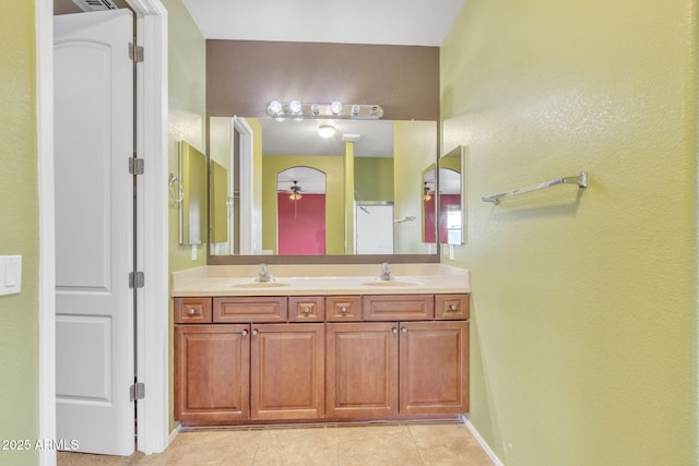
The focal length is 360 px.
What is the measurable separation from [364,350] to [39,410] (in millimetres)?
1473

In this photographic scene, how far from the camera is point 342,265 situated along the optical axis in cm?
267

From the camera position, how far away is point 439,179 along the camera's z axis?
8.57ft

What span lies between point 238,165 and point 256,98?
497 millimetres

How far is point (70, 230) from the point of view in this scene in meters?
1.85

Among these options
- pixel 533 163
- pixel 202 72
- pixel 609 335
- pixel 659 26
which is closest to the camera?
pixel 659 26

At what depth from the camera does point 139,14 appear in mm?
1862

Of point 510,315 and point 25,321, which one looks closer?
point 25,321

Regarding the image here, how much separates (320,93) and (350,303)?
5.05ft

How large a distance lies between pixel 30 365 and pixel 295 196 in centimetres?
185

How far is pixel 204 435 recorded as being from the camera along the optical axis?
81.7 inches

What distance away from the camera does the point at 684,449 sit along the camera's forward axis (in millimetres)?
842

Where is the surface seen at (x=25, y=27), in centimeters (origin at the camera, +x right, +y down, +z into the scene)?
(-90, -57, 100)

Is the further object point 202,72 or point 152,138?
point 202,72

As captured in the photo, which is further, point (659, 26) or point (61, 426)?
point (61, 426)

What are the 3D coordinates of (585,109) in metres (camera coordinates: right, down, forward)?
(0.76, -0.40, 1.15)

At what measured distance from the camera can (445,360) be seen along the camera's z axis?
216 centimetres

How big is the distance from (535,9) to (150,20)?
1844 millimetres

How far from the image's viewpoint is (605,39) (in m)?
1.07

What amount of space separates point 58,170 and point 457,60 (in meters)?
2.37

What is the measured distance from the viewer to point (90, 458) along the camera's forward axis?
71.5 inches

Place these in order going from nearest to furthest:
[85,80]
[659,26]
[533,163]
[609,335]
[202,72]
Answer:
[659,26] < [609,335] < [533,163] < [85,80] < [202,72]

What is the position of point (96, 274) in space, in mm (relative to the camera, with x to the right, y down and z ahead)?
(-1293, 212, 1840)
